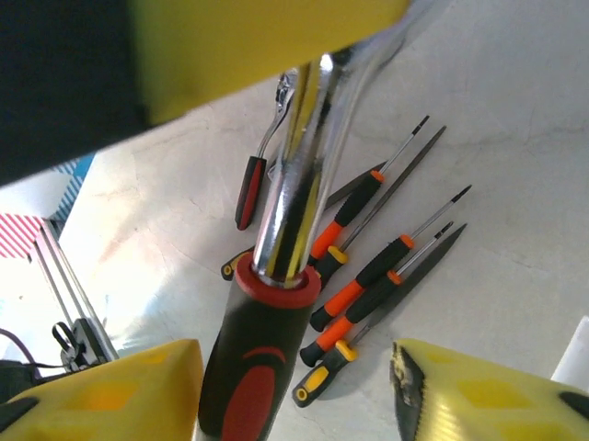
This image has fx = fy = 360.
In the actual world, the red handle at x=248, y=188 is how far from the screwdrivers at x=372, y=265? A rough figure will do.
Taking depth into account, the red handle at x=248, y=188 and the screwdrivers at x=372, y=265 are 13 cm apart.

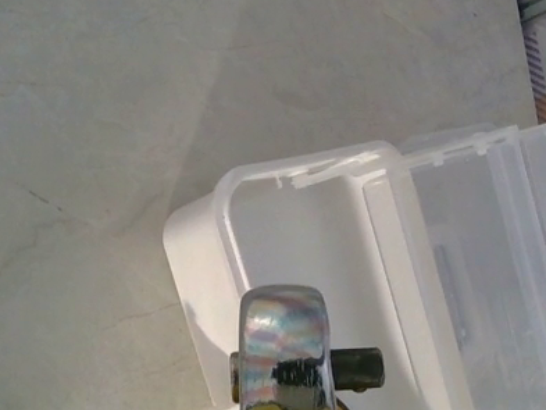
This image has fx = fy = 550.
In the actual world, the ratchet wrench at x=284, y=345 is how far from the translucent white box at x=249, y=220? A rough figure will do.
Taking depth into account, the ratchet wrench at x=284, y=345 and the translucent white box at x=249, y=220 are 26 cm apart.

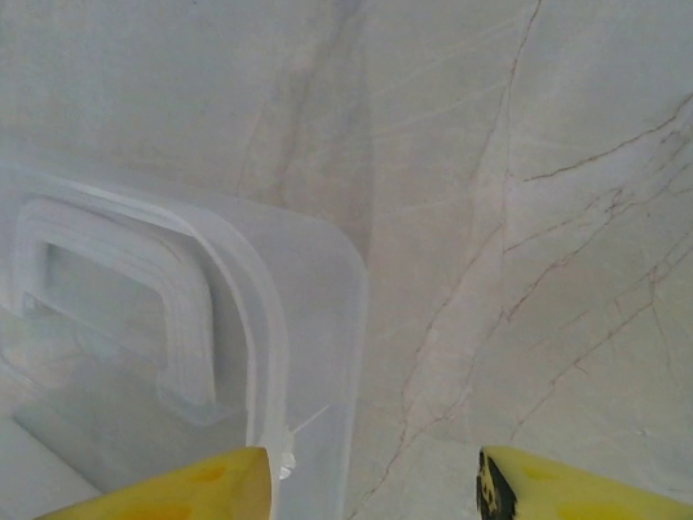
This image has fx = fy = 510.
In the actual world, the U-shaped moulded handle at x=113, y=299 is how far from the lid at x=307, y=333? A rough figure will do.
Taking depth into account, the U-shaped moulded handle at x=113, y=299 and the lid at x=307, y=333 are 11 cm apart.

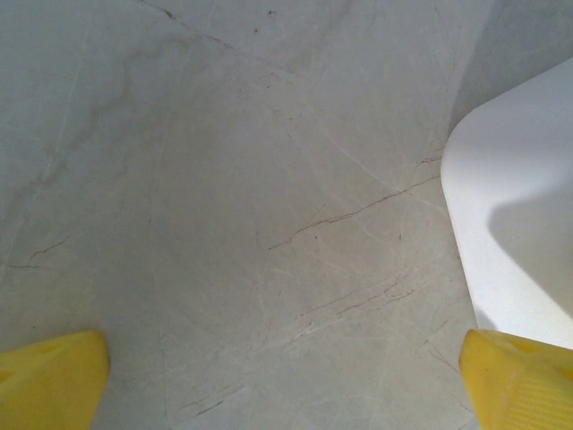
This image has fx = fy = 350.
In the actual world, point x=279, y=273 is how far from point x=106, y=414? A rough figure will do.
Taking depth into account, point x=279, y=273 and point x=106, y=414 are 6 cm apart.

